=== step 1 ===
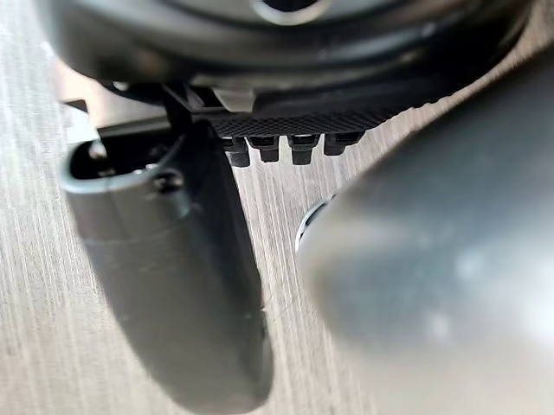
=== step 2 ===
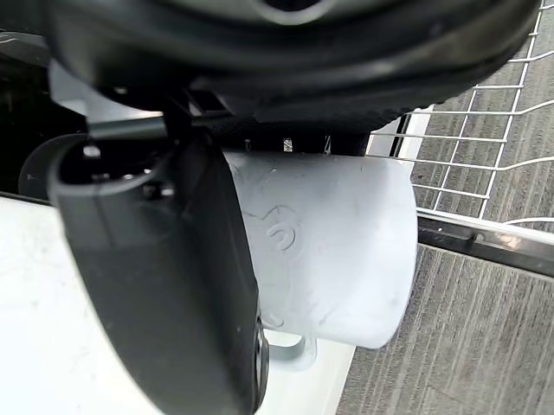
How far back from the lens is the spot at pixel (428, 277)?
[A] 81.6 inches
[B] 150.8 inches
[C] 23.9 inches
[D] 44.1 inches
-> C
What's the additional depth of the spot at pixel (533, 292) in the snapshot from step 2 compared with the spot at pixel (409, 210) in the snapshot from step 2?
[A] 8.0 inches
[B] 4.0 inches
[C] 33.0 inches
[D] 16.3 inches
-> D
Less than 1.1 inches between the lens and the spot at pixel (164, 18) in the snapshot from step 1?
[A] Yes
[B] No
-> B
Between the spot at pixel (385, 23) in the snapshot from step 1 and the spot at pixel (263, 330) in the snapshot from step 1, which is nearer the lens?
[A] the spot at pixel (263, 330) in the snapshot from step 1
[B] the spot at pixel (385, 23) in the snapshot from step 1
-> B
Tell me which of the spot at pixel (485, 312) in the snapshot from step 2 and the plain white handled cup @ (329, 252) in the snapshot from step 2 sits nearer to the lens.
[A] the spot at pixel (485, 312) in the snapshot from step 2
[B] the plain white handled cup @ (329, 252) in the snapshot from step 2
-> B
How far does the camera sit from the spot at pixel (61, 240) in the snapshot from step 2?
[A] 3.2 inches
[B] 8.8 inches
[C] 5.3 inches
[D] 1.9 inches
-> C
